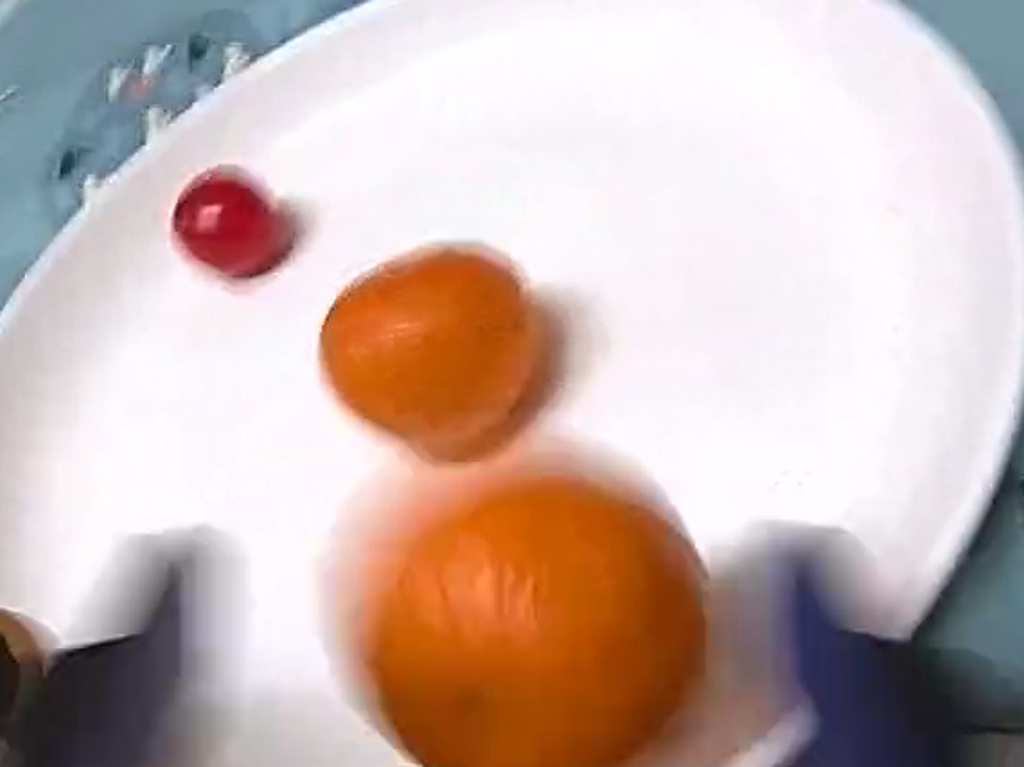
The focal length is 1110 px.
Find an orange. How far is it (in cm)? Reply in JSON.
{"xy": [433, 349], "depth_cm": 21.2}
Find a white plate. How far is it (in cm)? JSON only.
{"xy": [762, 194], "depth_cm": 23.9}
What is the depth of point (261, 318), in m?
0.29
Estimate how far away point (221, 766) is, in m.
0.20
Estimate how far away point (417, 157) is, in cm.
30.2
